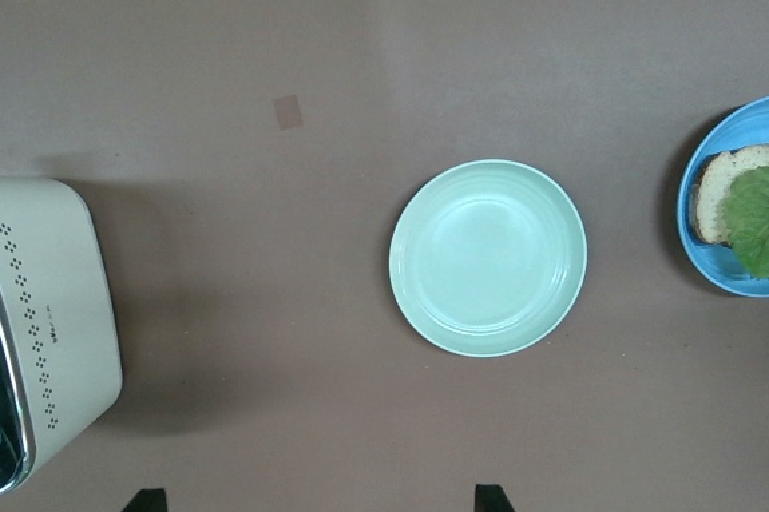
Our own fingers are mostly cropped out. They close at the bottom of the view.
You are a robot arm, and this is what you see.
* **end effector advance needed to reach the toaster:** 8.9 inches.
* **side shift to align with the toaster:** Left by 9.6 inches.
* **wrist image vertical delta from the gripper axis to the toaster:** Up by 0.6 inches.
